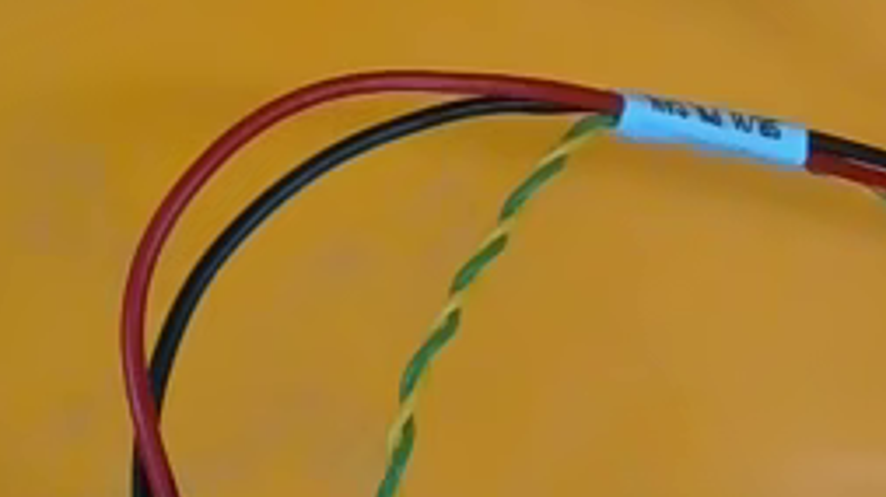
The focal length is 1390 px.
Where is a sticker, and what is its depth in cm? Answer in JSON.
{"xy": [635, 117], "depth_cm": 17.1}
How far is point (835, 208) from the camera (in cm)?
17.4
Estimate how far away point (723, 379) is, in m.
0.179
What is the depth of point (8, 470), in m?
0.182
